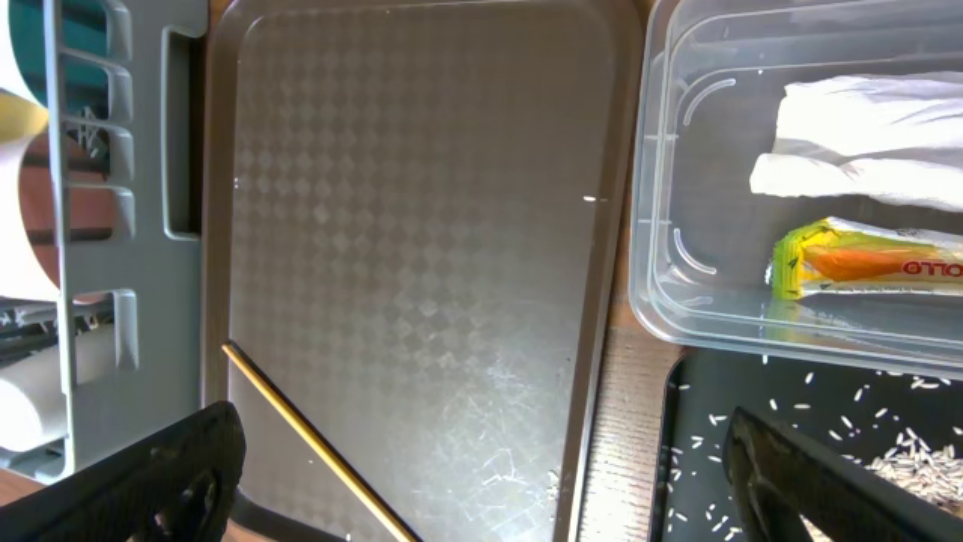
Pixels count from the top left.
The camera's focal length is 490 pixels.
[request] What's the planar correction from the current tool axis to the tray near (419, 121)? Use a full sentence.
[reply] To point right at the tray near (419, 121), I need to shift 1.5 inches left and 1.1 inches up.
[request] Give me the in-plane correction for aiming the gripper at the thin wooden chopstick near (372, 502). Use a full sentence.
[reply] Depth aside, aligning with the thin wooden chopstick near (372, 502) needs a move of 3.1 inches left and 9.1 inches down.
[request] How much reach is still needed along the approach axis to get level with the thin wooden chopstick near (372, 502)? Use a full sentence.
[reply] Depth-wise, along the approach, the thin wooden chopstick near (372, 502) lies in front of the fingers by 7.1 inches.
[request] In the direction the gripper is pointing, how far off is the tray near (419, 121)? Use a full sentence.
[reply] Moving straight along its axis, the tool tip reaches the level of the tray near (419, 121) after 9.9 inches.
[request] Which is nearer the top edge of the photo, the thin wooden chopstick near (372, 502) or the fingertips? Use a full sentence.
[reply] The fingertips are nearer the top of the photo than the thin wooden chopstick near (372, 502).
